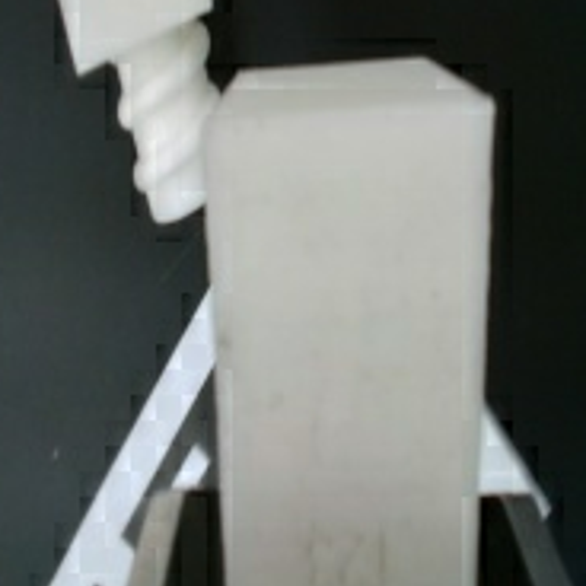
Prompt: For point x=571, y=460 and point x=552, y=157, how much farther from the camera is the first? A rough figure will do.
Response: 3cm.

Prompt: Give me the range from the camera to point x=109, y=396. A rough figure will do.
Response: 16cm.

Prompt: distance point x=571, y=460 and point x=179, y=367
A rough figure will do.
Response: 15cm.

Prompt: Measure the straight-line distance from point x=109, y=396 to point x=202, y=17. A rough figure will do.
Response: 7cm.

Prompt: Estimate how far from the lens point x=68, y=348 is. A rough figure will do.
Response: 16cm.

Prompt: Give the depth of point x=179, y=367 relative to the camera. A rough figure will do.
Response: 16cm.

